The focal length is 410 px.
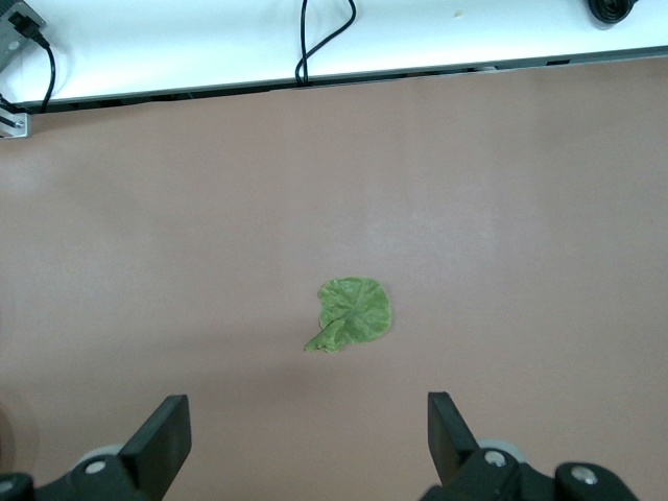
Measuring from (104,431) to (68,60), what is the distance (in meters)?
0.60

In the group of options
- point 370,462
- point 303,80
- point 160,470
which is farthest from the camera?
point 303,80

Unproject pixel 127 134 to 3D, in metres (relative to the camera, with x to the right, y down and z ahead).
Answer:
(-0.343, -0.194, 0.660)

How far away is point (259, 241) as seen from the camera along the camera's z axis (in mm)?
637

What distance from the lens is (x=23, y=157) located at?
2.182 feet

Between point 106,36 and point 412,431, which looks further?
point 106,36

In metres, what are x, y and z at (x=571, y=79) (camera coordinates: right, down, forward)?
(0.371, -0.272, 0.631)

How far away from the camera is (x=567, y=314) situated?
0.61 meters

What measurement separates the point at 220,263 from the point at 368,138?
1.007 ft

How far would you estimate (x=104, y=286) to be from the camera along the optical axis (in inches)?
25.30

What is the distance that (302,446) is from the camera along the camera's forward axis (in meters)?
0.61

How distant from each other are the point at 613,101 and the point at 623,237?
0.21 m

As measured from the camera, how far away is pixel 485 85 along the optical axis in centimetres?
63.8

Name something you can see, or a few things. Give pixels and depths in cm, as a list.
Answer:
- green lettuce (354,312): 62.1 cm

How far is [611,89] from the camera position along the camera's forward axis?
2.057 feet

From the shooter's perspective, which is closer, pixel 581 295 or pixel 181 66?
pixel 581 295

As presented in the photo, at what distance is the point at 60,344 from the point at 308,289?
408 mm

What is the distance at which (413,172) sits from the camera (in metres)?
0.63
